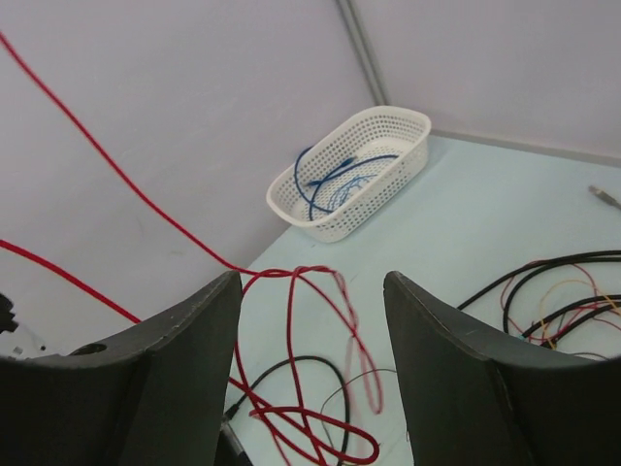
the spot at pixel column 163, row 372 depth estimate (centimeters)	7
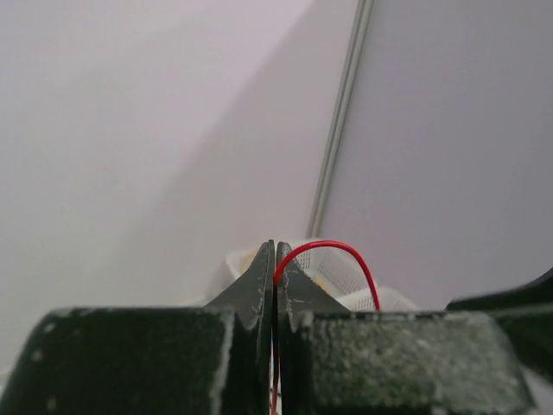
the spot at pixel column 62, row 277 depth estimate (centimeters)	63
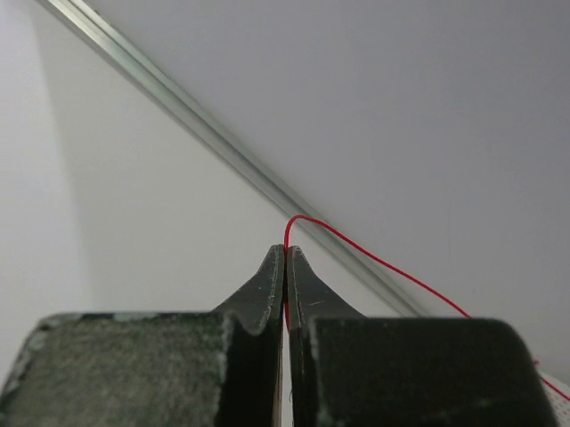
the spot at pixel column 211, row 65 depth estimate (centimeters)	39
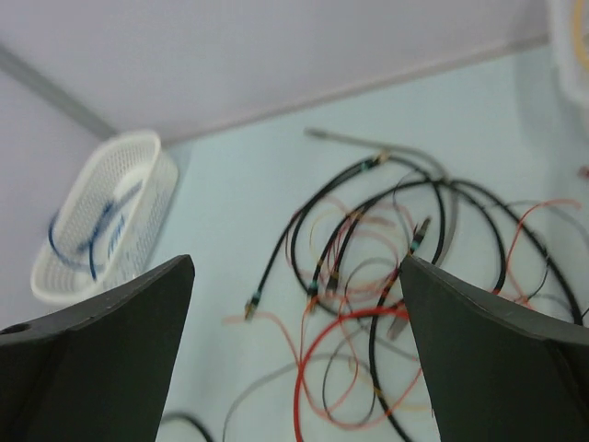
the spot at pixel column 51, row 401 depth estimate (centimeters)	7
